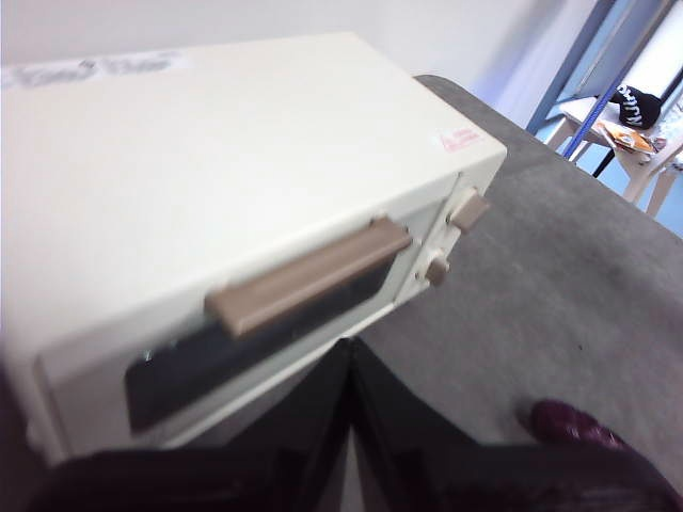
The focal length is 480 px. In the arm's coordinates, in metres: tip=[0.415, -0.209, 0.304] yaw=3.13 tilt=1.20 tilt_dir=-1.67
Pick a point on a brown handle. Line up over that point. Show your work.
Brown handle: at (248, 306)
Where the gripper would land: (304, 499)
Error right in the image ≈ -0.033 m
Error up in the image ≈ 0.092 m
Image right, in the arm's axes = (cos(yaw), sin(yaw)) = (cos(3.13), sin(3.13)) = (-1.000, 0.012)
Image up, in the arm's axes = (-sin(yaw), cos(yaw)) = (-0.012, -1.000)
Move = error right × image right + error up × image up = -0.033 × (-1.000, 0.012) + 0.092 × (-0.012, -1.000) = (0.032, -0.092) m
Target = tip + move = (0.415, -0.209) + (0.032, -0.092) = (0.447, -0.301) m
Distance to move = √(0.032² + (-0.092)²) = 0.097 m
Already lined up (within 0.02 m)? 0.097 ≥ 0.02, so no
